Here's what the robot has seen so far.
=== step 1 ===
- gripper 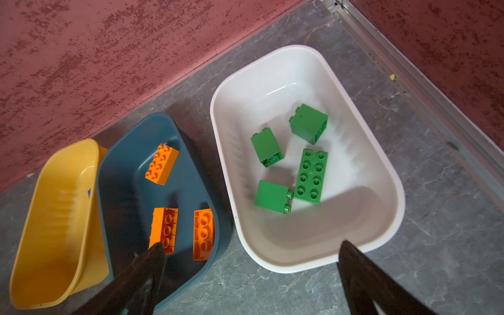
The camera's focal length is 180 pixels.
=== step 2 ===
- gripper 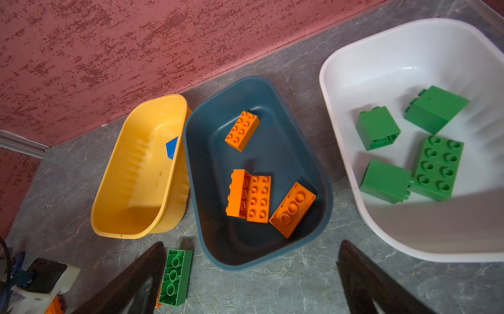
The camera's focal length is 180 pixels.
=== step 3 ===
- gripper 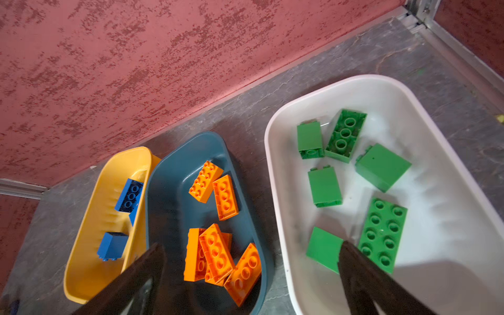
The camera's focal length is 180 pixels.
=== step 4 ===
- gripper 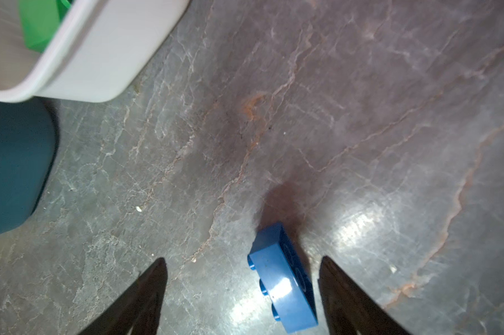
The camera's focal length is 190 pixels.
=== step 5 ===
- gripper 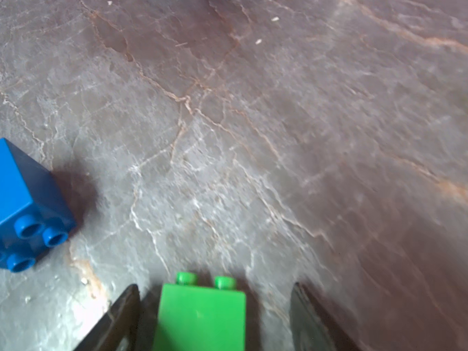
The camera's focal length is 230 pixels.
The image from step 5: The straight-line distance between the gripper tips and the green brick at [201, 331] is 1.3 centimetres.
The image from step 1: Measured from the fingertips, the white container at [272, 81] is 24.9 centimetres away.
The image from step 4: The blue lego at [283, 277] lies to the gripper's right.
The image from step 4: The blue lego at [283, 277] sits 10.7 centimetres from the camera.
